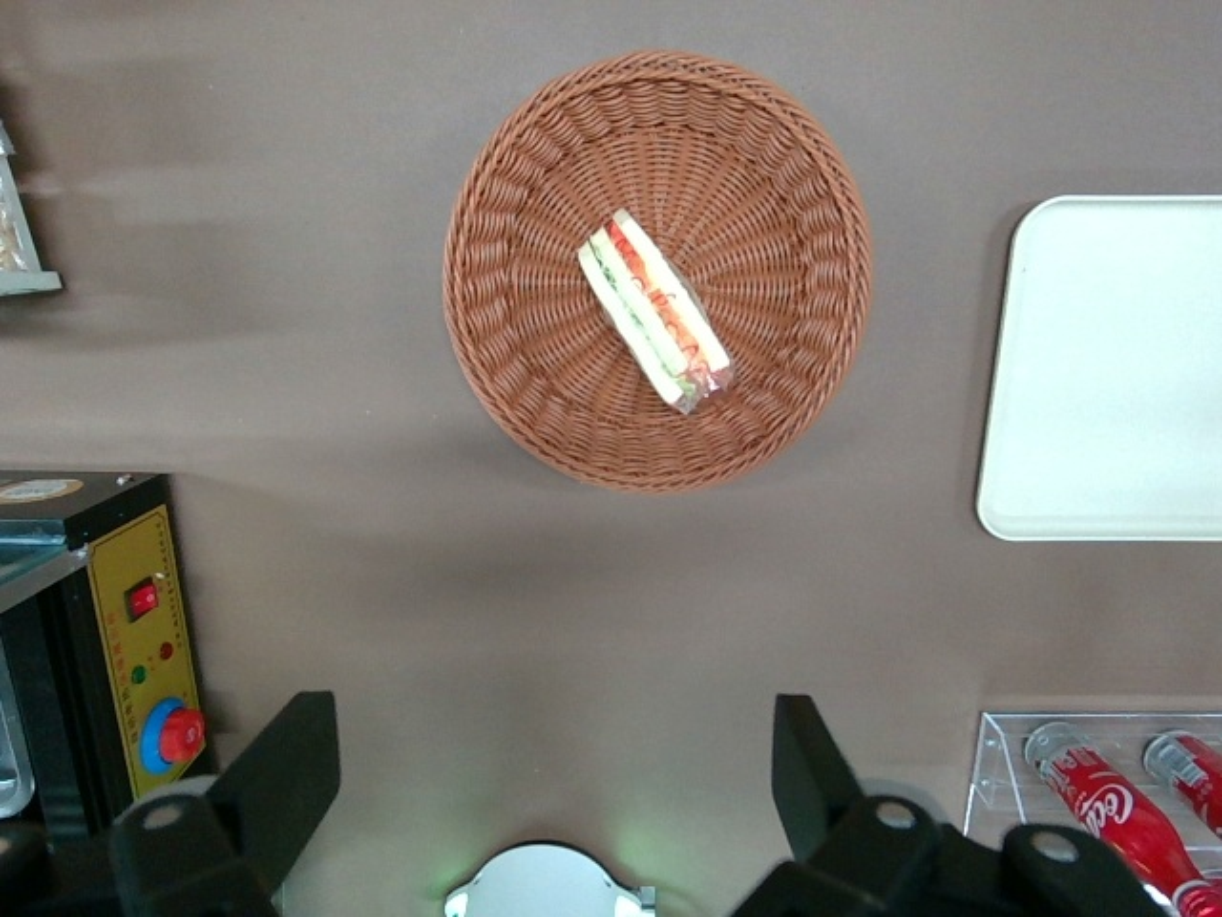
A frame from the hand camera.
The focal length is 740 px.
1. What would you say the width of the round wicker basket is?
11.3 inches
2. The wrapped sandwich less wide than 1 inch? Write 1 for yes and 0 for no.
0
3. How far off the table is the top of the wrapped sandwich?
5.1 inches
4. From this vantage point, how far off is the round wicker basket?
20.8 inches
